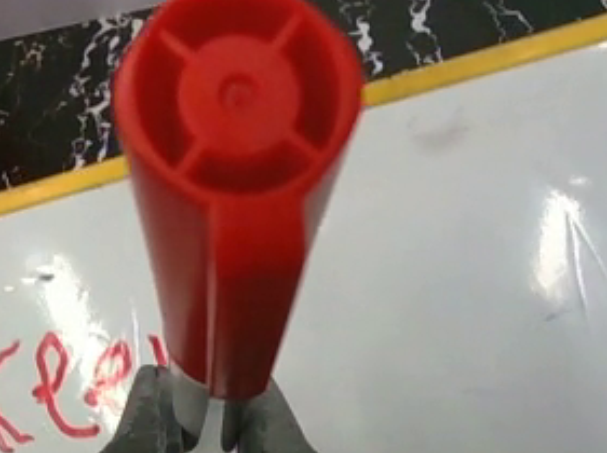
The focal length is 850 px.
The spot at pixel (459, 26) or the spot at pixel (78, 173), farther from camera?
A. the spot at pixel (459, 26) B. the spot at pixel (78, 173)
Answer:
A
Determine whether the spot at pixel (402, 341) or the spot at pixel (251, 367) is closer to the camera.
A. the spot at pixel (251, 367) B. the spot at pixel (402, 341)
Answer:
A
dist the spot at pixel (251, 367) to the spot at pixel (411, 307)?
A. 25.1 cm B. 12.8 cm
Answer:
B
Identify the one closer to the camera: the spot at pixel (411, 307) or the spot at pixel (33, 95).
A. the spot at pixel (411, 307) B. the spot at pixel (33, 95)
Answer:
A
